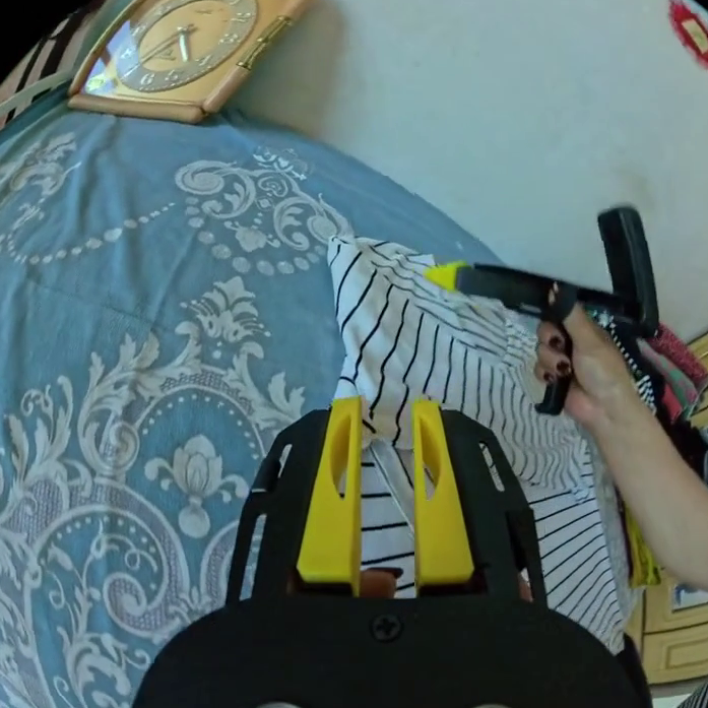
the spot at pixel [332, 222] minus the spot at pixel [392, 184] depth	-9.9 inches
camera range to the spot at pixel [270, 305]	12.0 inches
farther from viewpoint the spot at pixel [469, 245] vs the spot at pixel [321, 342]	The spot at pixel [469, 245]
